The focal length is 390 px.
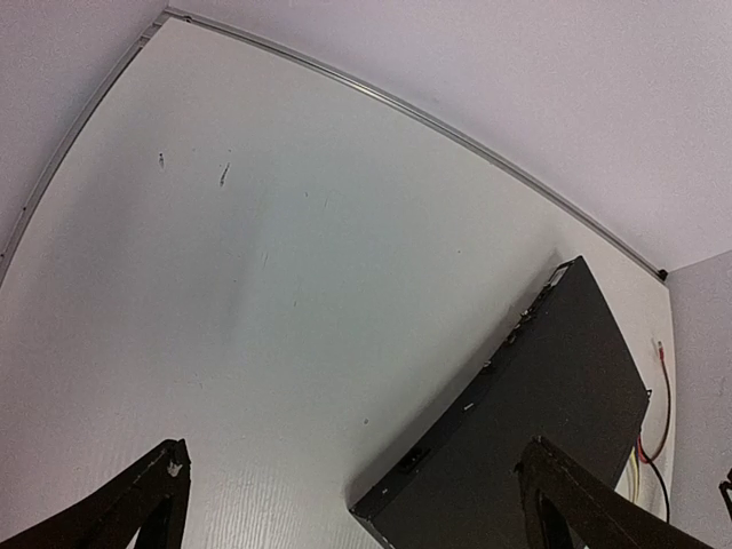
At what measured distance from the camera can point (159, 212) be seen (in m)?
0.31

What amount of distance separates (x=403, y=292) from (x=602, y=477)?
0.38 metres

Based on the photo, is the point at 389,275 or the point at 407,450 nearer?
the point at 407,450

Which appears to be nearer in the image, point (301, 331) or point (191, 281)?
point (191, 281)

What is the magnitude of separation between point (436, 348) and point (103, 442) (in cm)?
31.9

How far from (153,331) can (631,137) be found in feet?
2.12

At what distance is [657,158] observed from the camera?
0.47m

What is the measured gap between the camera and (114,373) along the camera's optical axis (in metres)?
0.26

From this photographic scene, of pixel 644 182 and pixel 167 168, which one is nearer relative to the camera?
pixel 167 168

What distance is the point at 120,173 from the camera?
0.30 m

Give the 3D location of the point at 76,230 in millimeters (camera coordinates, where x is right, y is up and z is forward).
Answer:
(-236, 32, 274)

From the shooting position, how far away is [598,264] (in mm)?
590

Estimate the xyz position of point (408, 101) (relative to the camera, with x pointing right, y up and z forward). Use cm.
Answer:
(7.5, 23.1, 50.9)

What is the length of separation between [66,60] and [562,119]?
23.34 inches

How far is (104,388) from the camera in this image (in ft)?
0.82

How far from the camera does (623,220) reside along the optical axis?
63.6 cm

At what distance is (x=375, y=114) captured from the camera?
0.46 m
